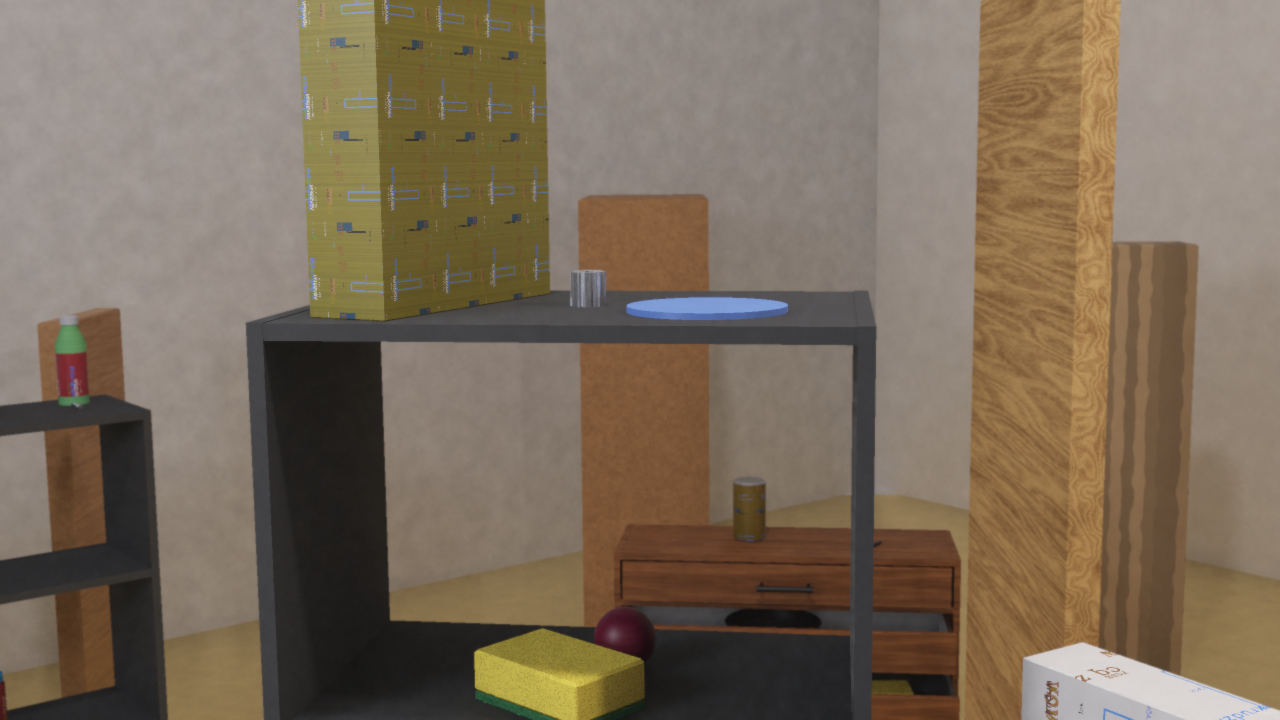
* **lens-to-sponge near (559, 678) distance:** 0.89 m
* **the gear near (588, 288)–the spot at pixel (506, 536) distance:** 3.65 m
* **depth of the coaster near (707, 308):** 0.89 m
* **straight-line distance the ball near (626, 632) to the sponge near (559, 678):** 0.10 m
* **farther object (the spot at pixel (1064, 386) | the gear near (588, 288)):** The spot at pixel (1064, 386)
